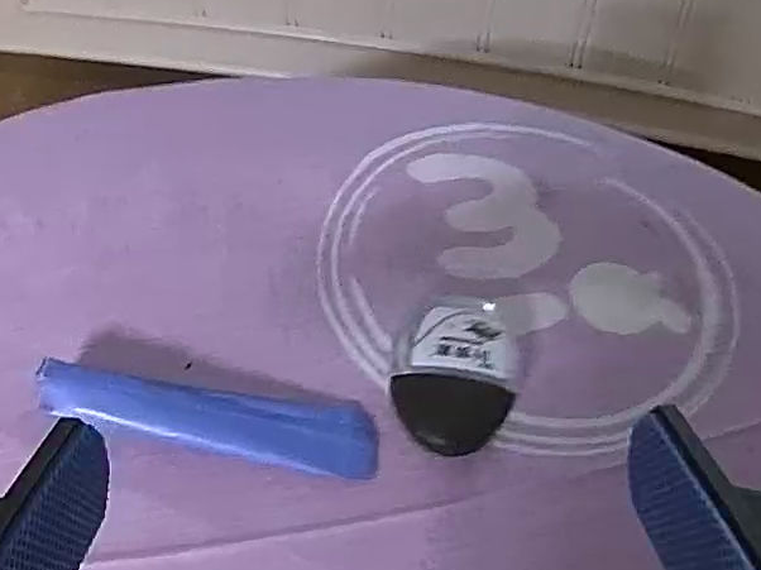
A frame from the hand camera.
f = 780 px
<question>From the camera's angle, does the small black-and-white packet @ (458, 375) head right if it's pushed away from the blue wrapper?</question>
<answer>yes</answer>
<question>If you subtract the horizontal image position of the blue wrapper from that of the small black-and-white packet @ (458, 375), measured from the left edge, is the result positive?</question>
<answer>yes</answer>
